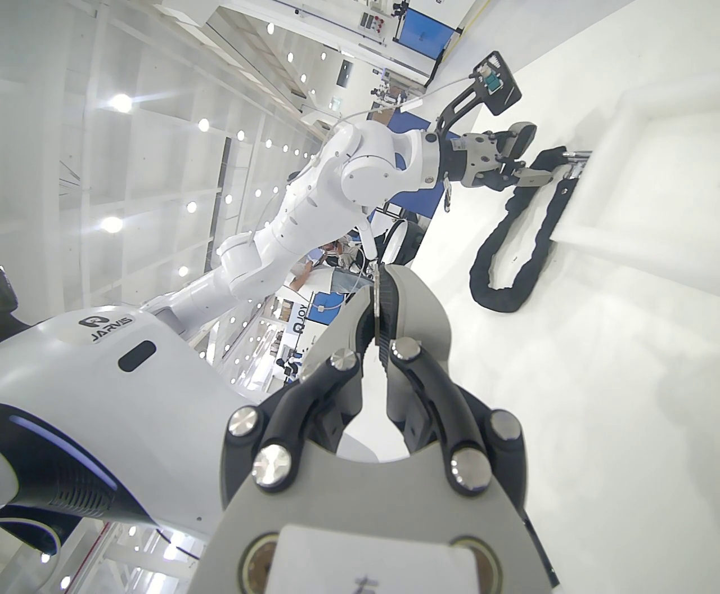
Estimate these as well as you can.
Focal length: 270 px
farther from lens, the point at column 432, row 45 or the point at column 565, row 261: point at column 432, row 45
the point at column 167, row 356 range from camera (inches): 16.6
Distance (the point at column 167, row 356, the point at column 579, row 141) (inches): 27.2
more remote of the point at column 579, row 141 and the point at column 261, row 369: point at column 261, row 369
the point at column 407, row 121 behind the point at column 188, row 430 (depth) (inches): 32.7
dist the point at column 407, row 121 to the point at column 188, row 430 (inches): 52.5
